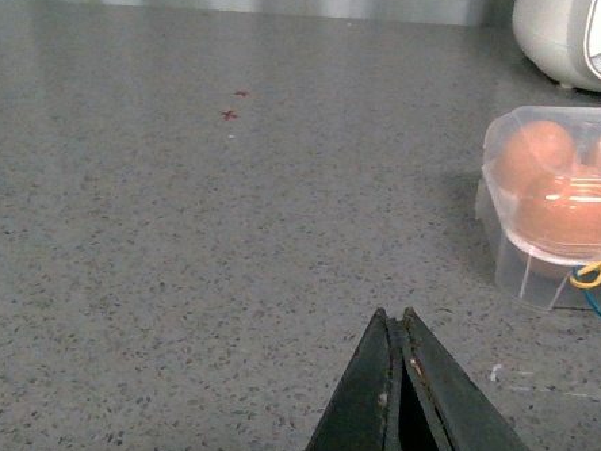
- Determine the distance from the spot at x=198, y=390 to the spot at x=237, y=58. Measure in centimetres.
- About 41.9 cm.
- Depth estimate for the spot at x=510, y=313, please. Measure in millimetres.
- About 246 mm.
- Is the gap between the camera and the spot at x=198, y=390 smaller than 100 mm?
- No.
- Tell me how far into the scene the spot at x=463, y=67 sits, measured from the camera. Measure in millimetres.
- About 556 mm.
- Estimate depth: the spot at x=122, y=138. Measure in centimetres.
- About 39.0 cm.
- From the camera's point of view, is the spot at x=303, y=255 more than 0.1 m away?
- Yes.
